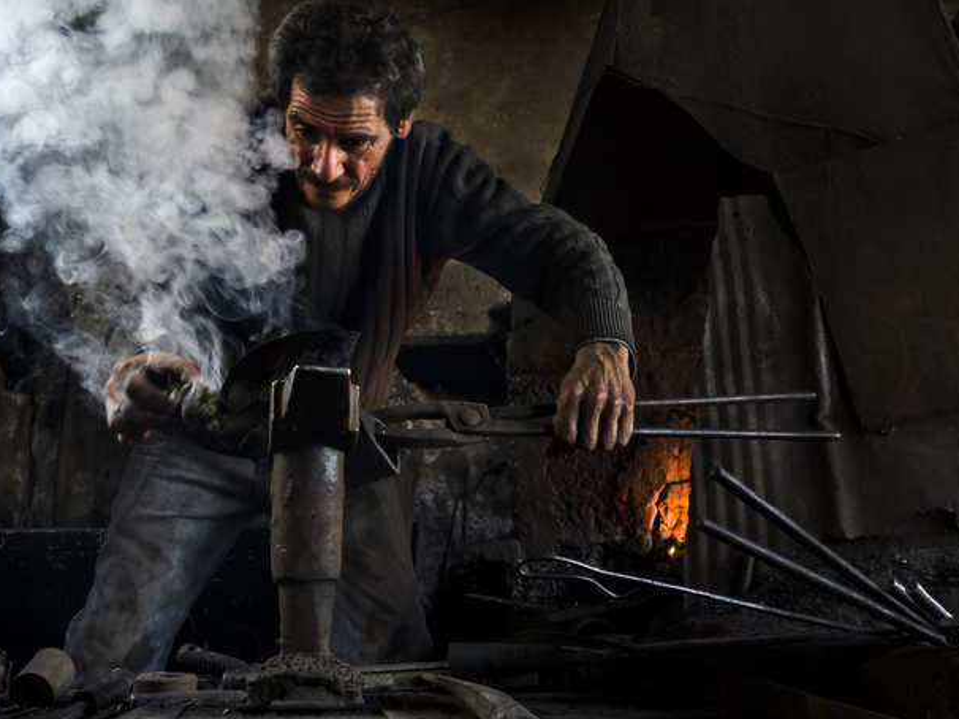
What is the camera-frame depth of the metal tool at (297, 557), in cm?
117.5
